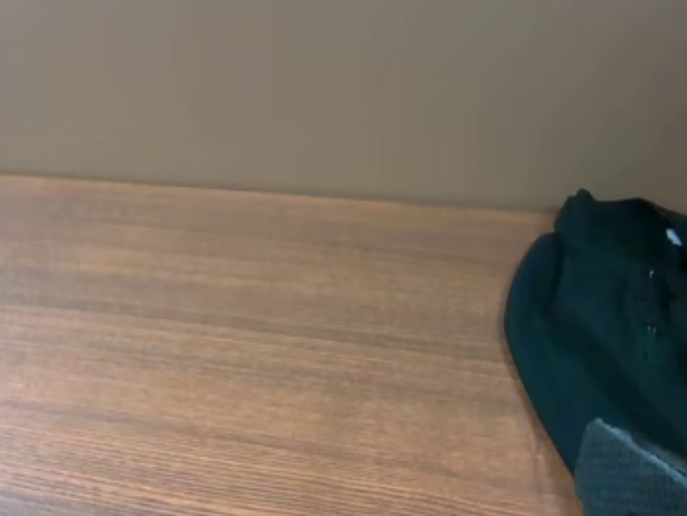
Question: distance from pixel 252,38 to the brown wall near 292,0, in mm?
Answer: Approximately 50 mm.

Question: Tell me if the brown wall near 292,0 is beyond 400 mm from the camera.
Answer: Yes.

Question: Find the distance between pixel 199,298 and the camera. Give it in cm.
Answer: Approximately 46.9 cm.

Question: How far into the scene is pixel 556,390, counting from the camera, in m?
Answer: Approximately 0.389 m.

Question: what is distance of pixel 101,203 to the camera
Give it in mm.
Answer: Approximately 603 mm.

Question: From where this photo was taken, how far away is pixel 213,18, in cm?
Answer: Approximately 55.8 cm.

